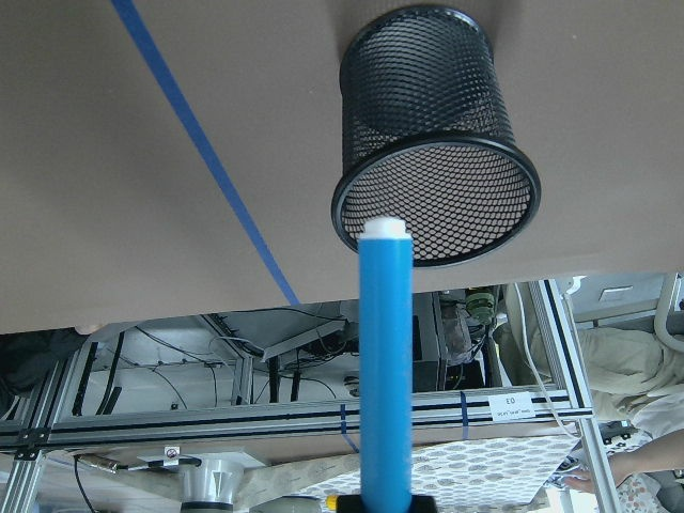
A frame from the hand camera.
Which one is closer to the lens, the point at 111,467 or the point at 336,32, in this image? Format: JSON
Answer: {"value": "point at 336,32"}
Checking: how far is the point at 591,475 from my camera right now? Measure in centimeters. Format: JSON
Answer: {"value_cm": 92.0}
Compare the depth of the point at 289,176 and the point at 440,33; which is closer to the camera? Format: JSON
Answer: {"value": "point at 440,33"}
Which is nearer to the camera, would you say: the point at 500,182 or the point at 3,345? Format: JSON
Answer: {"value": "point at 500,182"}
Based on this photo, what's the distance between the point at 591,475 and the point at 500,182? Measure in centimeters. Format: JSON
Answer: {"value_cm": 91.3}
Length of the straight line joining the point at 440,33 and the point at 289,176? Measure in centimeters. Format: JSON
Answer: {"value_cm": 14.2}
